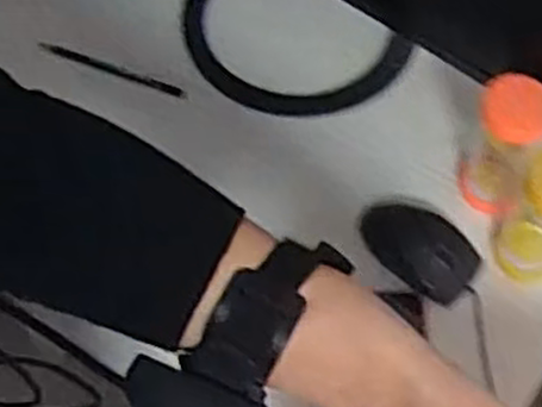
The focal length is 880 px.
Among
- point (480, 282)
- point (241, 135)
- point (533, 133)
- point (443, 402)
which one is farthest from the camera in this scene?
point (241, 135)

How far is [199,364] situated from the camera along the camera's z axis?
15.75 inches

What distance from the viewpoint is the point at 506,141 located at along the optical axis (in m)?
0.671

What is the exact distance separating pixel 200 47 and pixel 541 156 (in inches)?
13.64

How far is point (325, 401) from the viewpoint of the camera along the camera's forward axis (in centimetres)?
39.5

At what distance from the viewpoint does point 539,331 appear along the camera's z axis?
71.8cm

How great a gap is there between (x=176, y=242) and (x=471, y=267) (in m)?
0.392

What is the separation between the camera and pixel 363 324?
38.6 cm

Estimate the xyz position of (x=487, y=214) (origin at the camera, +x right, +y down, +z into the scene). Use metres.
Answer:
(0.191, 0.010, 0.766)

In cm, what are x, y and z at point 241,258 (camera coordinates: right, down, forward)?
(-1.3, 2.5, 39.5)

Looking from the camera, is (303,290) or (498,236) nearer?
(303,290)

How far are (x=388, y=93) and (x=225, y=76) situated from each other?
154mm

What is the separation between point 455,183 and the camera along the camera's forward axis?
77.2 centimetres

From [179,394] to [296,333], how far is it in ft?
0.193

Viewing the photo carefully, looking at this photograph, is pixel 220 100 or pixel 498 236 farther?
pixel 220 100

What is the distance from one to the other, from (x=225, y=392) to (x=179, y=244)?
0.224ft

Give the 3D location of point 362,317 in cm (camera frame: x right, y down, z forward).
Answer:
(4.0, 5.0, 38.7)

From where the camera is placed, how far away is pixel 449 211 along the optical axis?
76.9 cm

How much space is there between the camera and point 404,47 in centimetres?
78.4

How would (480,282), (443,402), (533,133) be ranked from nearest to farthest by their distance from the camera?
(443,402), (533,133), (480,282)

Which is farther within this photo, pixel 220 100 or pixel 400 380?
pixel 220 100

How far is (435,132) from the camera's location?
78.4 centimetres

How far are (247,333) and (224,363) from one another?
0.057 ft
